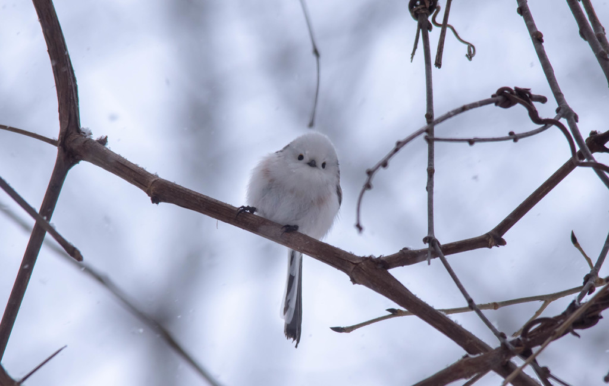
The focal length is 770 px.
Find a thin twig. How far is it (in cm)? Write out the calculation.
Position in the image: (466, 309)
Endpoints: (332, 329), (603, 282)
Span in the image = √((603 - 332)² + (329 - 282)²) = 275 px
Real span ≈ 18.0 cm
Distance from the camera = focal length · real span / span in the image = 770 · 18.0 / 275 = 50.4 cm
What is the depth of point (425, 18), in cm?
54.1
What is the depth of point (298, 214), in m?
0.74
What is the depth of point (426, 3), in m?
0.54
